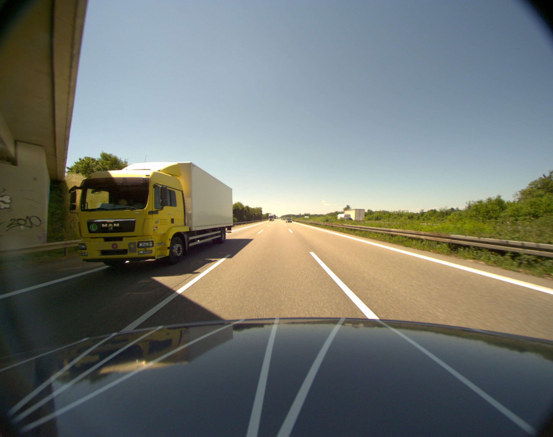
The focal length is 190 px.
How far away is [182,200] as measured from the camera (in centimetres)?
764

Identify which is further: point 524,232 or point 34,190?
point 34,190

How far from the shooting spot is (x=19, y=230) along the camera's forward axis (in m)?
9.96

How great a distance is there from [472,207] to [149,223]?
139 ft

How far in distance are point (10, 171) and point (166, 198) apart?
1061 cm

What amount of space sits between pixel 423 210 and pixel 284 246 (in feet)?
165

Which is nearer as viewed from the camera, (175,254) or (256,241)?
(175,254)

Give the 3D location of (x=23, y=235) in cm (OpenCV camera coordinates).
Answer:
(-1319, 77, 1008)

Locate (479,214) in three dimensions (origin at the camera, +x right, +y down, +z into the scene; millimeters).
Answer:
(31339, -940, 30148)

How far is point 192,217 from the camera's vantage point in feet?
27.0

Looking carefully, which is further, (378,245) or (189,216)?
(378,245)

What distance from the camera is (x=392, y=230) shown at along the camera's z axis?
11.1 m

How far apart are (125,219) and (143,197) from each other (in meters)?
1.49

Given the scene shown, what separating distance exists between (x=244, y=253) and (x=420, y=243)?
8.36 metres

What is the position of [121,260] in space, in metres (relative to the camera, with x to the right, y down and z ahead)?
(-4.63, 1.18, 5.75)

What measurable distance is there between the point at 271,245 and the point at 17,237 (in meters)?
13.0

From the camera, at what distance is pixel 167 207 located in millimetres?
5962

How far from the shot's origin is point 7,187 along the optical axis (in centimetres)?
953

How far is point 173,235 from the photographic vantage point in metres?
6.70

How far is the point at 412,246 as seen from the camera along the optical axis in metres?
8.97

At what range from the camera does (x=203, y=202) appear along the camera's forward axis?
935 centimetres

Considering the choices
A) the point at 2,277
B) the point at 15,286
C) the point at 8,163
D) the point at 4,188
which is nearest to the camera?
the point at 15,286

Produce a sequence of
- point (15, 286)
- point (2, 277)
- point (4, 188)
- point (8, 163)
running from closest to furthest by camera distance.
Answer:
point (15, 286) → point (2, 277) → point (4, 188) → point (8, 163)
